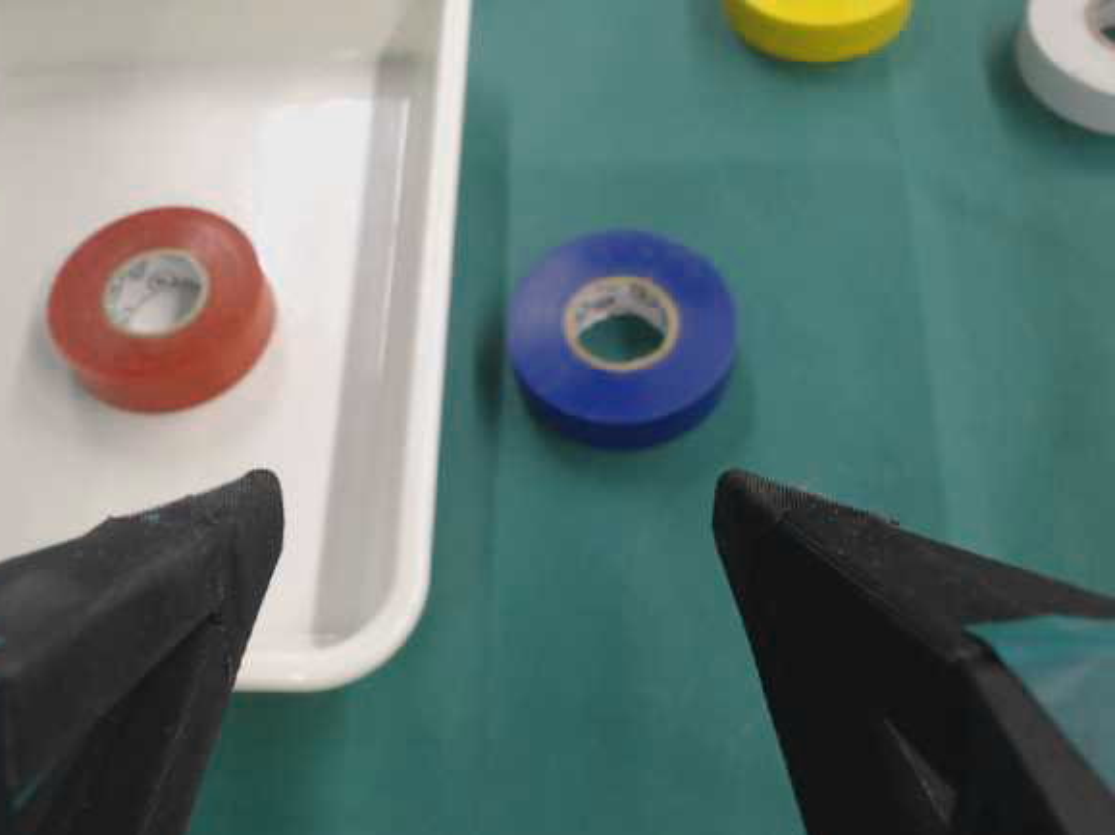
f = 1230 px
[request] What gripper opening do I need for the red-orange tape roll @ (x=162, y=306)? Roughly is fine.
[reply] Roughly 7cm.
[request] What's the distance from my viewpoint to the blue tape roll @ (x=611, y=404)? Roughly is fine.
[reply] Somewhere near 39cm.
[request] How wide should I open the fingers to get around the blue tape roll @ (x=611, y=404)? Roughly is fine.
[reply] Looks like 7cm.
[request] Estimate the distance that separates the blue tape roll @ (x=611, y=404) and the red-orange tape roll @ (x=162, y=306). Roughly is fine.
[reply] The distance is about 17cm.
